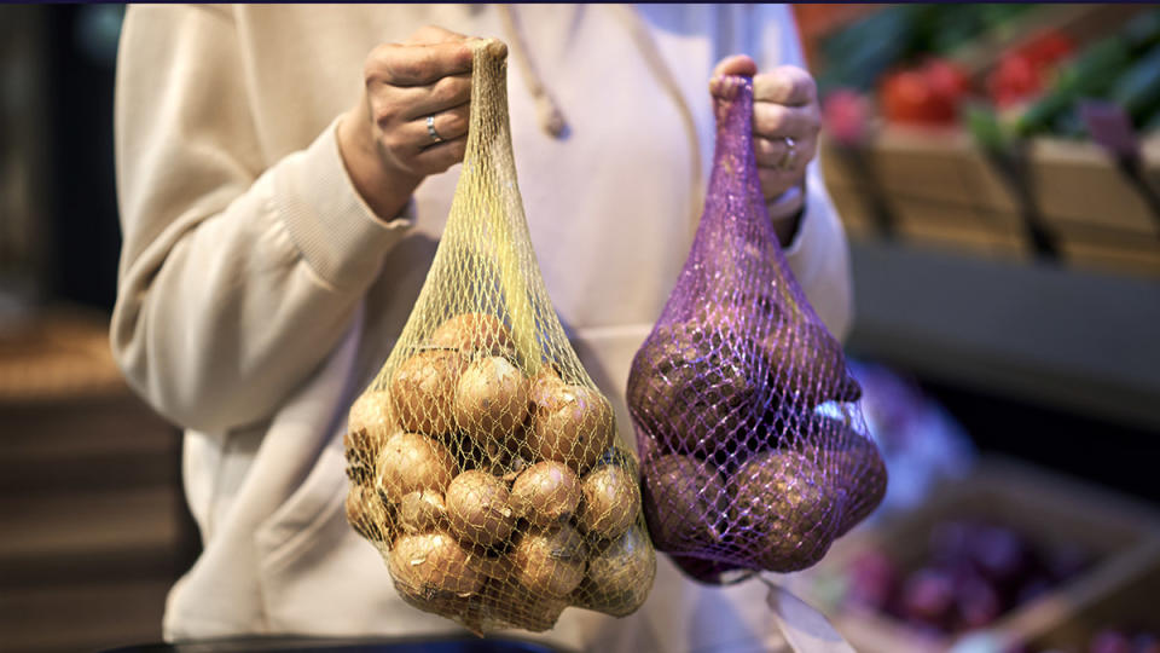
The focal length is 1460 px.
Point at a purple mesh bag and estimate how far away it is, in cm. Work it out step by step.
Pixel: (747, 393)
Endpoints: (721, 85), (761, 567)
Apparent size = √((761 − 721)² + (567 − 85)²) = 484 px
Actual size ≈ 32.1 cm
Depth = focal length × actual size / apparent size = 1460 × 32.1 / 484 = 96.8 cm
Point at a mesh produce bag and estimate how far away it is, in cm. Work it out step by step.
Pixel: (496, 423)
Endpoints: (476, 41), (515, 627)
Apparent size = √((515 − 476)² + (627 − 41)²) = 587 px
Actual size ≈ 36.9 cm
Depth = focal length × actual size / apparent size = 1460 × 36.9 / 587 = 91.8 cm
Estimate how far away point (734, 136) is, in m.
1.01
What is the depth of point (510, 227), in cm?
94.8
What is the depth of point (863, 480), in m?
1.00
